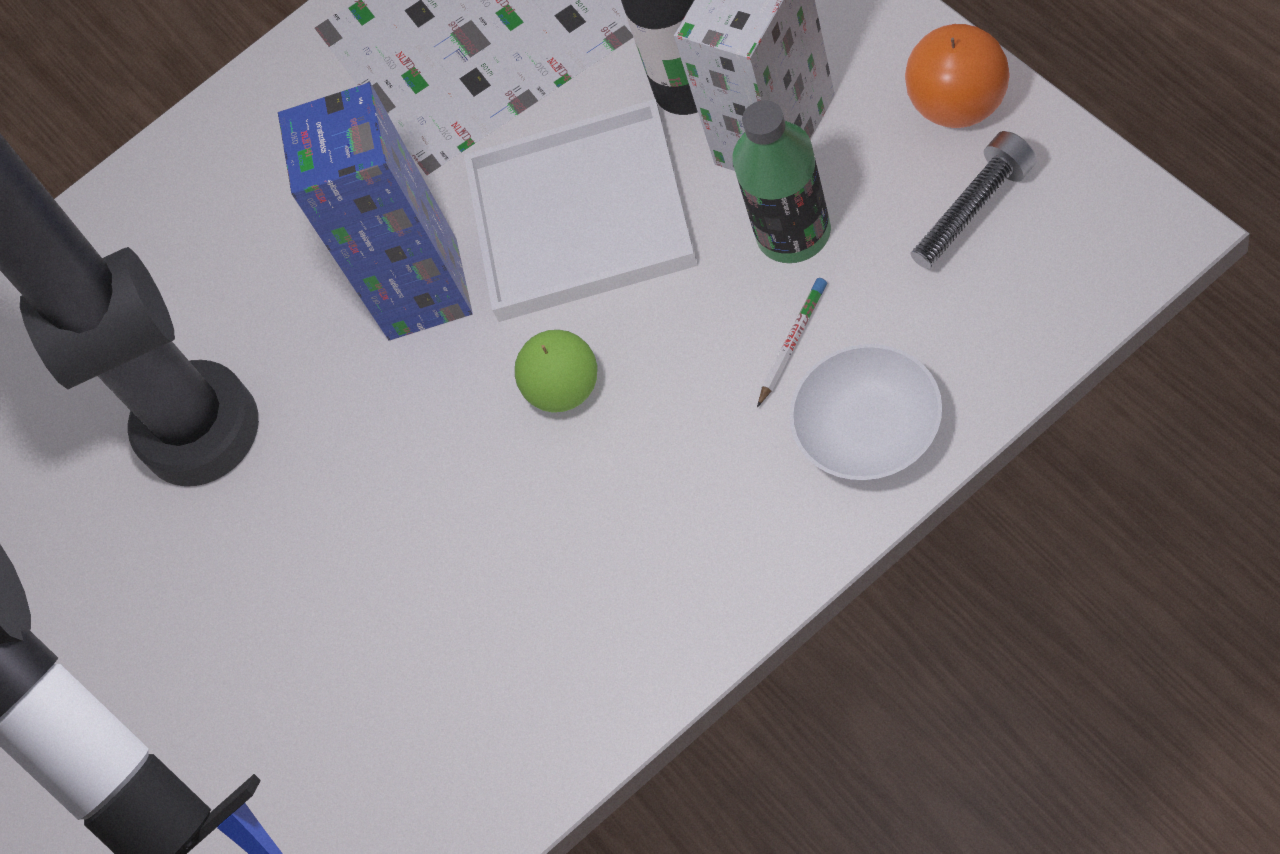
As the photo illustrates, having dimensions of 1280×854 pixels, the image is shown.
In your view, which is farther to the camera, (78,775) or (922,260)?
(922,260)

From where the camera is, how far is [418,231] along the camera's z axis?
149.1cm

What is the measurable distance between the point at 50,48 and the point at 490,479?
1604 mm

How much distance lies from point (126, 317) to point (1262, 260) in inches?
54.85

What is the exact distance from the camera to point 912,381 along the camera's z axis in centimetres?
147.7

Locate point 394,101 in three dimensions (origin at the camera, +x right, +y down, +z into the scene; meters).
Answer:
(-0.213, -0.283, 1.720)

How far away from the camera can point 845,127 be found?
1609 mm

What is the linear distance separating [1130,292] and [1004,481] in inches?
29.77

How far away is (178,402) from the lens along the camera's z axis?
151.8 cm

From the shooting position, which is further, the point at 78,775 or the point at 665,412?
the point at 665,412

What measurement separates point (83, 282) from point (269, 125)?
1.321 feet

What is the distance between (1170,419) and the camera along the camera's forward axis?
2.216m

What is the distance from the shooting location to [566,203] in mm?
1630

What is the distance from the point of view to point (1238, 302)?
2.262 meters

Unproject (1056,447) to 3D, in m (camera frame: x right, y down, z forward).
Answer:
(0.469, 0.023, 2.230)

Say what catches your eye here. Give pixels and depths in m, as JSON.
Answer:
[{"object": "bolt", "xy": [999, 168], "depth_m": 1.528}, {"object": "box", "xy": [753, 65], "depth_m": 1.456}]

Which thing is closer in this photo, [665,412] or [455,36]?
[665,412]

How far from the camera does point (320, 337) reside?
162.6 cm
